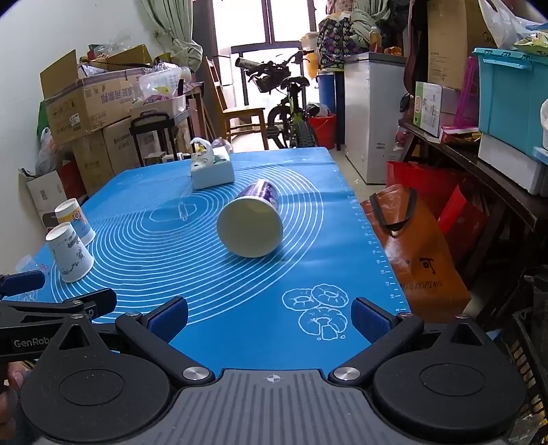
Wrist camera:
Prompt: Is pixel column 99, row 70 farther from the camera than pixel column 333, row 100, or is it the other way around? Reply in plain English.
Response: Pixel column 333, row 100, I'd say.

Prompt: Is pixel column 446, row 222 farther from the camera than pixel column 89, row 214, or is it the other way around? Reply in plain English.
Response: Pixel column 446, row 222, I'd say.

Prompt: Is pixel column 280, row 235 farther from the camera than pixel column 472, row 265, or is it the other way around? Reply in plain English.
Response: Pixel column 472, row 265, I'd say.

